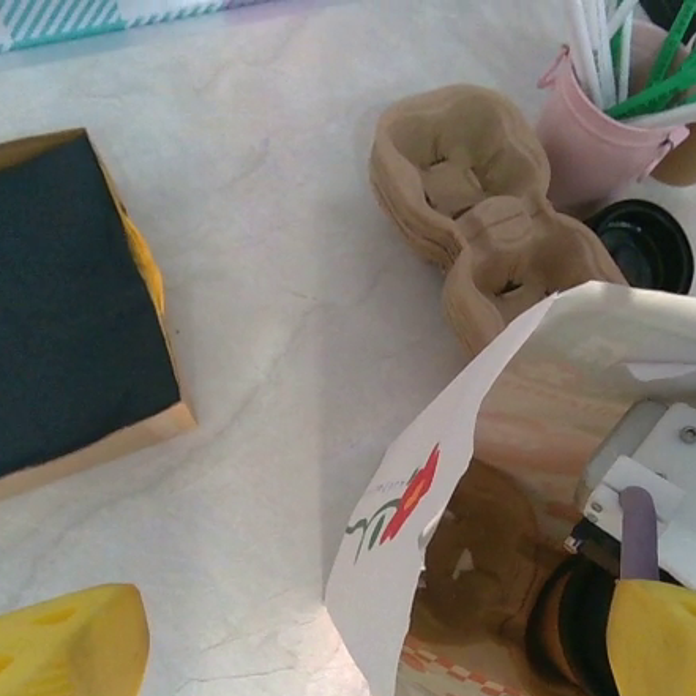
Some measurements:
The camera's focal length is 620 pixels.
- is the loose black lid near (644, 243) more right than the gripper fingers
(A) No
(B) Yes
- (B) Yes
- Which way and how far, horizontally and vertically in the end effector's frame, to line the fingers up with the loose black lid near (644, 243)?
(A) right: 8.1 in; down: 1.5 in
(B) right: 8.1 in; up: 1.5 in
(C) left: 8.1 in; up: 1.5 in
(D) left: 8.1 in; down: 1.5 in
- (A) right: 8.1 in; down: 1.5 in
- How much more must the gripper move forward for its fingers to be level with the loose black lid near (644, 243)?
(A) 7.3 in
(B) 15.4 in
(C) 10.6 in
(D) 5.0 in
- (B) 15.4 in
